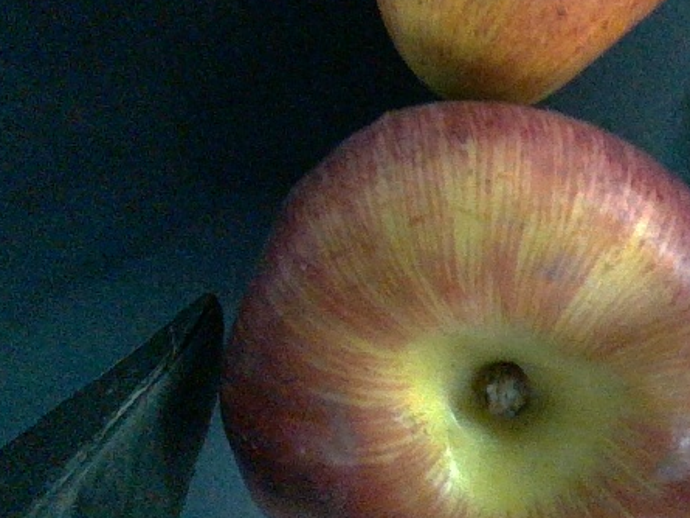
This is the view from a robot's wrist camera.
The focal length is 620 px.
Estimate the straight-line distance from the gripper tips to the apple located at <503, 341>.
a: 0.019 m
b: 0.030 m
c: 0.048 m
b: 0.030 m

